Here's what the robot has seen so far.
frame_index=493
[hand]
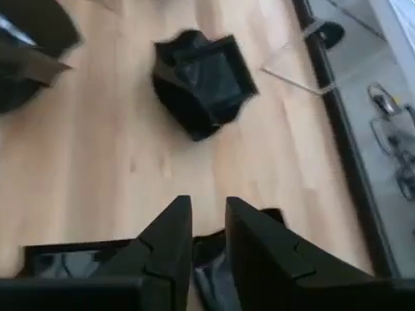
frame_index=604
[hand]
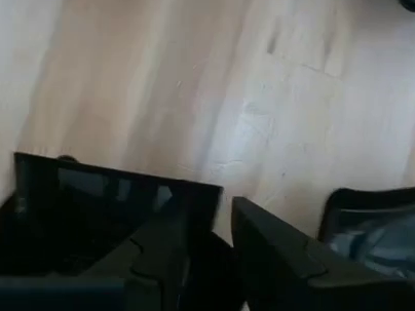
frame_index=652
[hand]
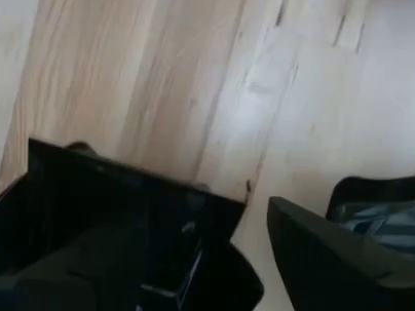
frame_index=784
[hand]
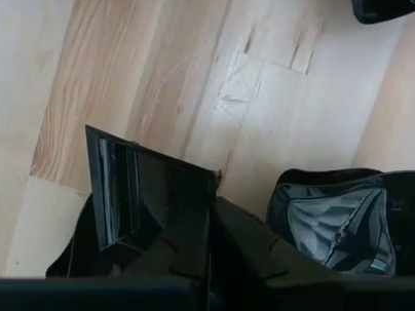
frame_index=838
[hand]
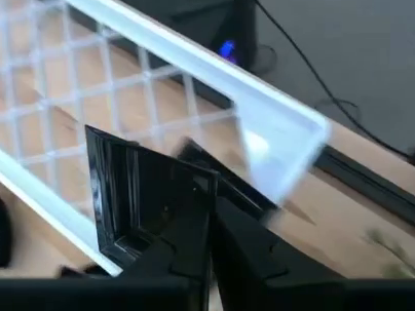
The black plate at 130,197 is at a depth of 146 millimeters.
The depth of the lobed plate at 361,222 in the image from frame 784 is 189 millimeters.
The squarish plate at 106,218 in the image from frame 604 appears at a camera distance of 126 millimeters.
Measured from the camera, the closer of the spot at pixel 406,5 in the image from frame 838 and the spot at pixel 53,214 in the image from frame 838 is the spot at pixel 53,214 in the image from frame 838.
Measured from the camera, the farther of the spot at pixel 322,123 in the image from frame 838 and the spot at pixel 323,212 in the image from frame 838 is the spot at pixel 323,212 in the image from frame 838.
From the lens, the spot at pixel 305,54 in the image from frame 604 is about 160 millimeters away.
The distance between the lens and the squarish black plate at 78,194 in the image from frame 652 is 104 millimeters.
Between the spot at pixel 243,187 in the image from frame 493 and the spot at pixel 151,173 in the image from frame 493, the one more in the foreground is the spot at pixel 151,173 in the image from frame 493.
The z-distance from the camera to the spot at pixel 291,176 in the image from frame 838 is 183 millimeters.
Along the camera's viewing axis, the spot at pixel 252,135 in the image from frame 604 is 156 millimeters out.
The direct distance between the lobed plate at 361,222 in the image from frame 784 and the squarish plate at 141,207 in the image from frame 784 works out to 121 millimeters.
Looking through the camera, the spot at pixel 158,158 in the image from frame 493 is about 276 millimeters away.
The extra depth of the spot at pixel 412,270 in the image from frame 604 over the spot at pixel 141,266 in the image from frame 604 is 83 millimeters.
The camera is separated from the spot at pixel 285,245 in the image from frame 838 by 74 millimeters.
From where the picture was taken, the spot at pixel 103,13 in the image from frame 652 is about 128 millimeters away.
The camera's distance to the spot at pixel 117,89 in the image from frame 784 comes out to 177 millimeters.
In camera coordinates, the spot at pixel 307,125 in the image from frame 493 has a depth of 451 millimeters.
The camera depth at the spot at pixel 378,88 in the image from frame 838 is 1139 millimeters.
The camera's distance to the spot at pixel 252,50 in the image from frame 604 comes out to 154 millimeters.
